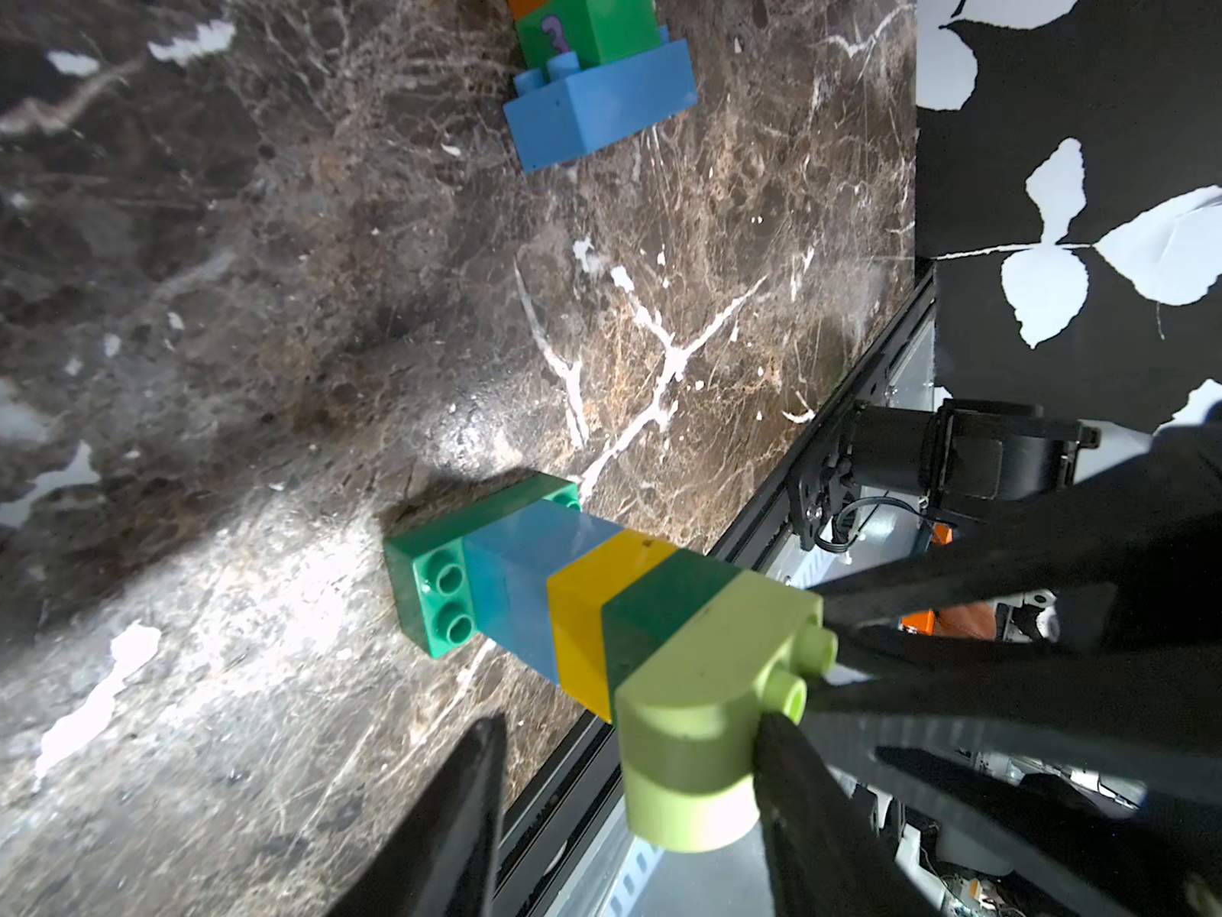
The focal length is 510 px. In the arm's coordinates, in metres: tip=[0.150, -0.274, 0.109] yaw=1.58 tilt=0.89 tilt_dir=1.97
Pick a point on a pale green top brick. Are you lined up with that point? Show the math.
Pale green top brick: pixel (695, 714)
Going straight down, the gripper lands at: (623, 735)
Gap right in the image: about 0.004 m
Gap up in the image: about 0.009 m
Image right, in the arm's axes = (cos(yaw), sin(yaw)) = (cos(1.58), sin(1.58)) = (-0.009, 1.000)
Image up, in the arm's axes = (-sin(yaw), cos(yaw)) = (-1.000, -0.009)
Move = gap right * image right + gap up * image up = 0.004 * (-0.009, 1.000) + 0.009 * (-1.000, -0.009) = (-0.009, 0.004) m
Goal = tip + move = (0.150, -0.274) + (-0.009, 0.004) = (0.141, -0.270) m
Distance to move = sqrt((-0.009)^2 + 0.004^2) = 0.010 m
Lined up (within 0.02 m)? 0.010 < 0.02, so yes
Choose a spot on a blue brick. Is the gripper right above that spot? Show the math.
Blue brick: pixel (600, 103)
Going straight down, the gripper lands at: (623, 735)
Gap right in the image: about 0.060 m, ignoring height (the point only appears left of the landing spot because of the viewpoint)
Gap up in the image: about 0.134 m
Image right, in the arm's axes = (cos(yaw), sin(yaw)) = (cos(1.58), sin(1.58)) = (-0.009, 1.000)
Image up, in the arm's axes = (-sin(yaw), cos(yaw)) = (-1.000, -0.009)
Move = gap right * image right + gap up * image up = 0.060 * (-0.009, 1.000) + 0.134 * (-1.000, -0.009) = (-0.135, 0.059) m
Goal = tip + move = (0.150, -0.274) + (-0.135, 0.059) = (0.015, -0.215) m
Distance to move = sqrt((-0.135)^2 + 0.059^2) = 0.147 m
Lined up (within 0.02 m)? 0.147 >= 0.02, so no
